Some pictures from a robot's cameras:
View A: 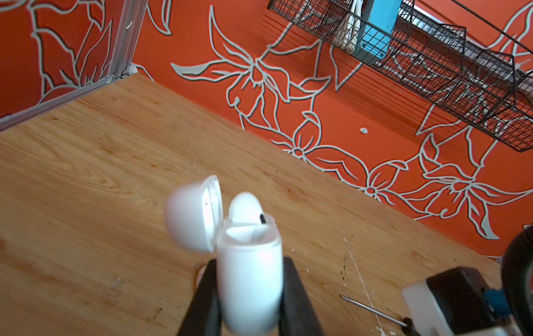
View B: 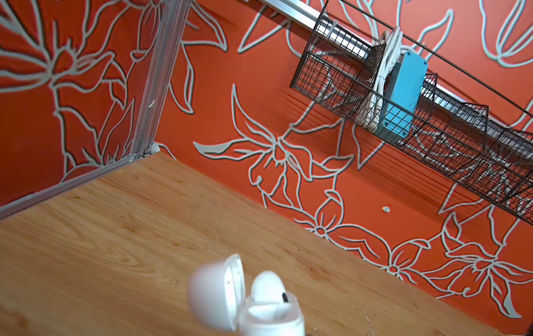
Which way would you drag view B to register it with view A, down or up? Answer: Up
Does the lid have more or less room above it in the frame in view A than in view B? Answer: Less
